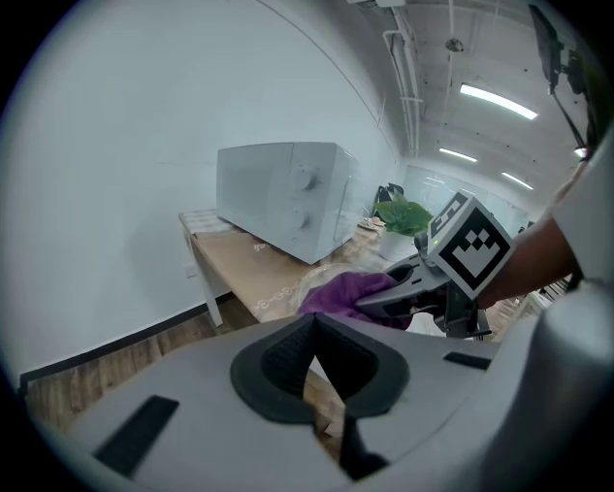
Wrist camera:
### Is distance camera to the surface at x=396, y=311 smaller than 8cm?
No.

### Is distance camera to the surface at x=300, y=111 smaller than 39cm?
No.

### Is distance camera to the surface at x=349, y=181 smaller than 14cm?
No.

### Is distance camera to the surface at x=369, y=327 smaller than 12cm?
Yes.

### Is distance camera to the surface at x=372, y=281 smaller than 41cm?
Yes.

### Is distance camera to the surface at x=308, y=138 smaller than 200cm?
Yes.

